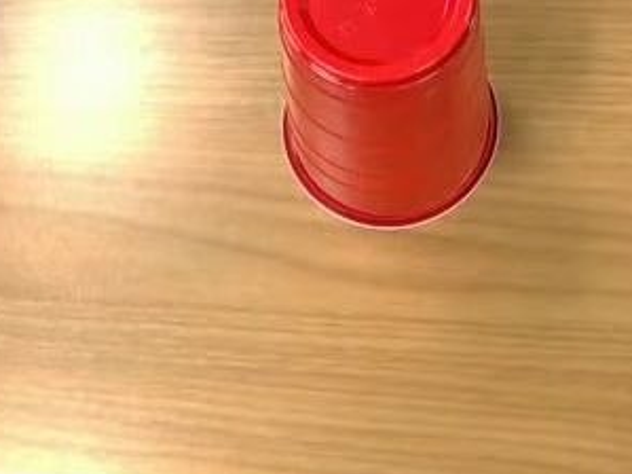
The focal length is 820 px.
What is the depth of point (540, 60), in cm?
36.8
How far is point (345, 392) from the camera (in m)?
0.34
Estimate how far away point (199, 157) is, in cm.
36.4
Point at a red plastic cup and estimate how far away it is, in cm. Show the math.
Position in the image: (389, 111)
Opposite edges: (283, 70), (482, 62)
Apparent size = √((482 - 283)² + (70 - 62)²) = 199 px
Actual size ≈ 6.6 cm
Distance = focal length · actual size / apparent size = 820 · 6.6 / 199 = 27.2 cm
